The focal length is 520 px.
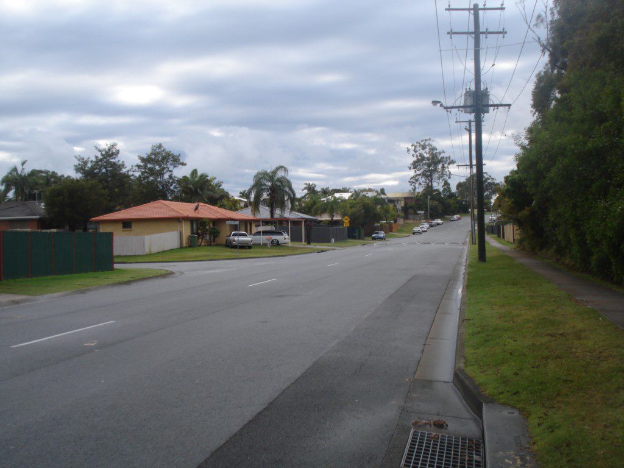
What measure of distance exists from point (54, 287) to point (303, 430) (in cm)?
1548

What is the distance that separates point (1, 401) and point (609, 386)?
264 inches

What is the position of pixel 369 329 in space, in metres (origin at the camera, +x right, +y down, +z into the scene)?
(1.10, 1.82, 9.96)

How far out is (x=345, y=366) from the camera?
738 centimetres

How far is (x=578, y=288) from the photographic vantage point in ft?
45.4

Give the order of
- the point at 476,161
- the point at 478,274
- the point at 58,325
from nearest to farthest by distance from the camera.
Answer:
the point at 58,325
the point at 478,274
the point at 476,161

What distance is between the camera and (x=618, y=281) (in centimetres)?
1416

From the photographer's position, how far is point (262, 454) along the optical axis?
458 cm

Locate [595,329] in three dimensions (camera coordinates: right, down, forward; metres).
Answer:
(4.51, 1.53, 8.30)

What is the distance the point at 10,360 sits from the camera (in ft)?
25.6

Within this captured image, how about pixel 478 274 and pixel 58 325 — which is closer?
pixel 58 325

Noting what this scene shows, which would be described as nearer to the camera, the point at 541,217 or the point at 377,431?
the point at 377,431

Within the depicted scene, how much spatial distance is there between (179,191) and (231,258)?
145ft

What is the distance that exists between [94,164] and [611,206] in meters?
68.8

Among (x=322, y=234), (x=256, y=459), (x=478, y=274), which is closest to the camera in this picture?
(x=256, y=459)

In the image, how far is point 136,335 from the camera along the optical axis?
31.1ft

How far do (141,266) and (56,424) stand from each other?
1041 inches

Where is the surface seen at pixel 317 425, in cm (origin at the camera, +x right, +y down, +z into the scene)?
(5, 192, 524)

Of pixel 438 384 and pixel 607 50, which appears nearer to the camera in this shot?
pixel 438 384

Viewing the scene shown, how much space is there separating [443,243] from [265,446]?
53.0 meters

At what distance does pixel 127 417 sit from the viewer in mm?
5391

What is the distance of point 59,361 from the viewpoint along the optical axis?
25.3 ft

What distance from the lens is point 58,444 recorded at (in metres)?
4.75
